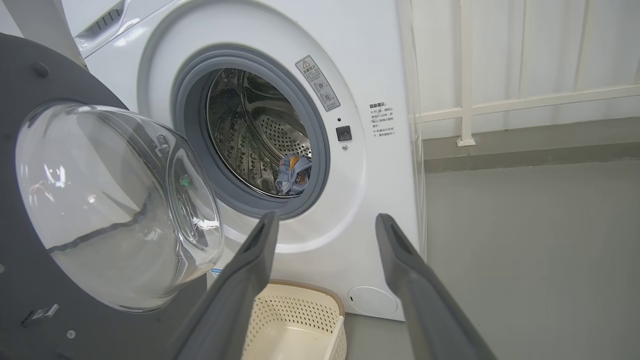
Prompt: What is the distance between the camera and the surface at (502, 141) (cm)?
Response: 94.6 centimetres.

Prompt: Find the depth of the surface at (440, 36). Give it in cm.
Response: 86.3 centimetres.

Prompt: Depth reading at the surface at (476, 145) (cm)?
Response: 97.3 centimetres.

